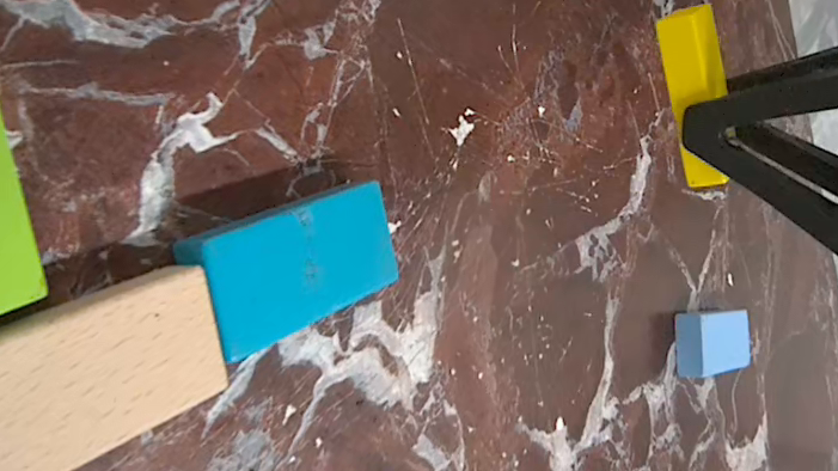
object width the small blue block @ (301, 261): 31 mm
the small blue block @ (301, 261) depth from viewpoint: 214 mm
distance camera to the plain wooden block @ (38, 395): 160 mm
